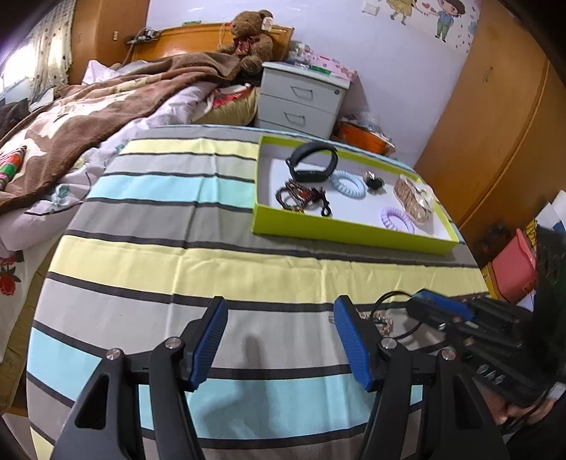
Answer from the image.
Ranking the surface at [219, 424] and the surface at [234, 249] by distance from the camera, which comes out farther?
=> The surface at [234, 249]
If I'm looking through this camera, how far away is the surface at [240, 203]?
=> Approx. 22 cm
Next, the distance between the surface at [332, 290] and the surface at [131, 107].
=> Approx. 82 cm
